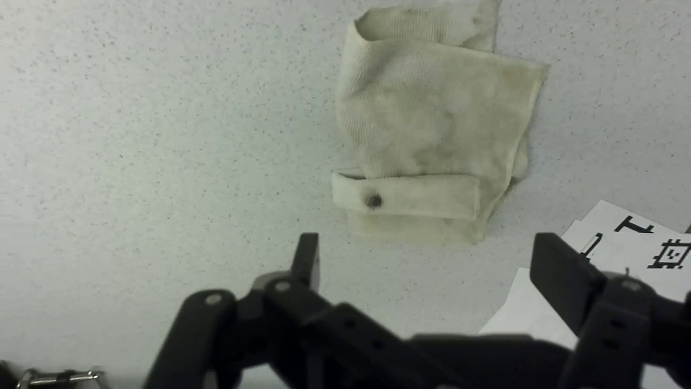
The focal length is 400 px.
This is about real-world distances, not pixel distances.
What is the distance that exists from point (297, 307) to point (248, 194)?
26.8 centimetres

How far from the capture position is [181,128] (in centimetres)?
32.5

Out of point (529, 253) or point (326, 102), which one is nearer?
point (326, 102)

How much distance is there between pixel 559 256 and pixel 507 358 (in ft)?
0.212

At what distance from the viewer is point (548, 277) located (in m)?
0.147

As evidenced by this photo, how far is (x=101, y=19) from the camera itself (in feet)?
0.918

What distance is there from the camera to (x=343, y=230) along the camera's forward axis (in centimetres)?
38.6

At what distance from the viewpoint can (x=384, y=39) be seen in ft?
0.959

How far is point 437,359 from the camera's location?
87 mm

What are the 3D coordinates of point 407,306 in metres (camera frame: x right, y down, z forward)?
(0.069, 0.126, 0.451)

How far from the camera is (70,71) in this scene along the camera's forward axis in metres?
0.298

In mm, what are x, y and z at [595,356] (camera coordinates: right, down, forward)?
(50, 32, 80)

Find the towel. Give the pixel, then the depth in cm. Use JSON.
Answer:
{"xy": [431, 113], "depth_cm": 30.9}

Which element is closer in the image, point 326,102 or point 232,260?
point 326,102

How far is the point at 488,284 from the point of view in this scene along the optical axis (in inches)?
17.24

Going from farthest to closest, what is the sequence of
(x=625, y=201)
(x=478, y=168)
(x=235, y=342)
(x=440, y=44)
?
(x=625, y=201)
(x=478, y=168)
(x=440, y=44)
(x=235, y=342)

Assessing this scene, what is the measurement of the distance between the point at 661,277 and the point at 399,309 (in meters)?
0.292

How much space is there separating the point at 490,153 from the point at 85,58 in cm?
32.4
